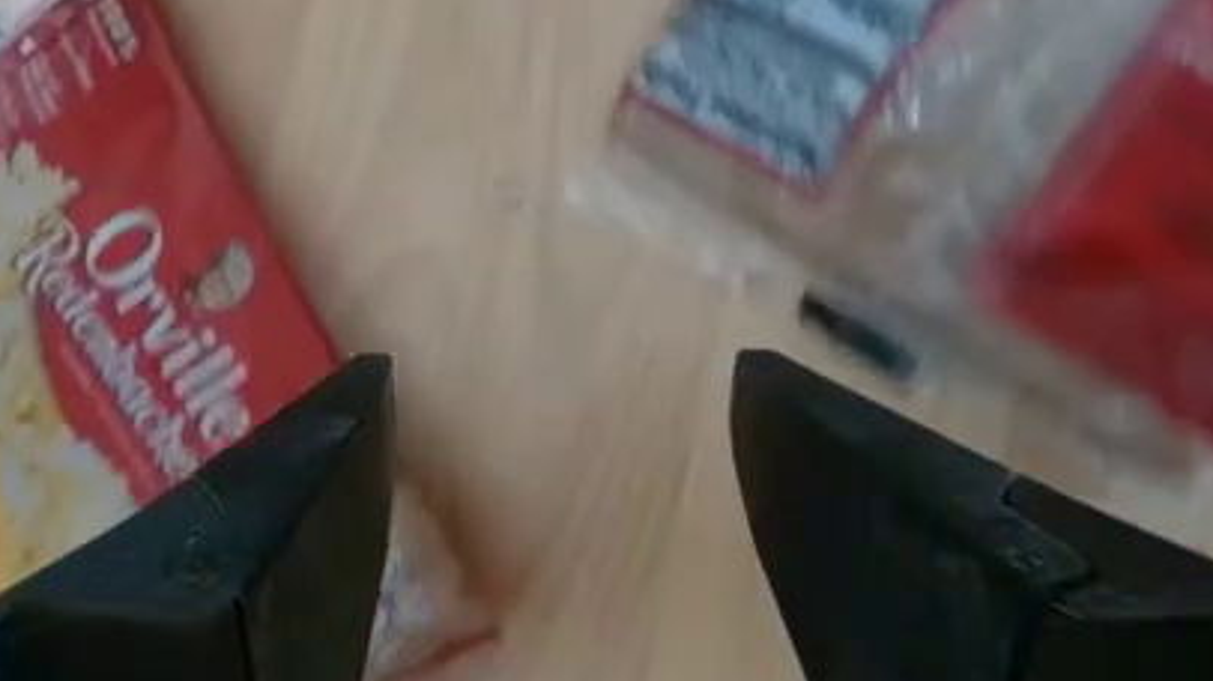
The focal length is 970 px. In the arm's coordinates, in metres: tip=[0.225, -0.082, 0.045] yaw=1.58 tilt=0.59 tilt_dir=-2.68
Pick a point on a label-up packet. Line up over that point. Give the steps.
Label-up packet: at (82, 356)
Spot straight below the gripper: (637, 398)
Offset right in the image ≈ -0.106 m
Offset up in the image ≈ 0.009 m
Image right, in the arm's axes = (cos(yaw), sin(yaw)) = (cos(1.58), sin(1.58)) = (-0.009, 1.000)
Image up, in the arm's axes = (-sin(yaw), cos(yaw)) = (-1.000, -0.009)
Move = offset right × image right + offset up × image up = -0.106 × (-0.009, 1.000) + 0.009 × (-1.000, -0.009) = (-0.008, -0.106) m
New position = tip + move = (0.225, -0.082) + (-0.008, -0.106) = (0.217, -0.188) m
Length of the move = √((-0.008)² + (-0.106)²) = 0.106 m
Lined up already (within 0.02 m)? 0.106 ≥ 0.02, so no
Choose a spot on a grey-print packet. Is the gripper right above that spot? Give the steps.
Grey-print packet: at (1068, 73)
Spot straight below the gripper: (637, 398)
Offset right in the image ≈ 0.067 m
Offset up in the image ≈ 0.047 m
Image right, in the arm's axes = (cos(yaw), sin(yaw)) = (cos(1.58), sin(1.58)) = (-0.009, 1.000)
Image up, in the arm's axes = (-sin(yaw), cos(yaw)) = (-1.000, -0.009)
Move = offset right × image right + offset up × image up = 0.067 × (-0.009, 1.000) + 0.047 × (-1.000, -0.009) = (-0.048, 0.067) m
New position = tip + move = (0.225, -0.082) + (-0.048, 0.067) = (0.177, -0.015) m
Length of the move = √((-0.048)² + 0.067²) = 0.082 m
Lined up (within 0.02 m)? 0.082 ≥ 0.02, so no
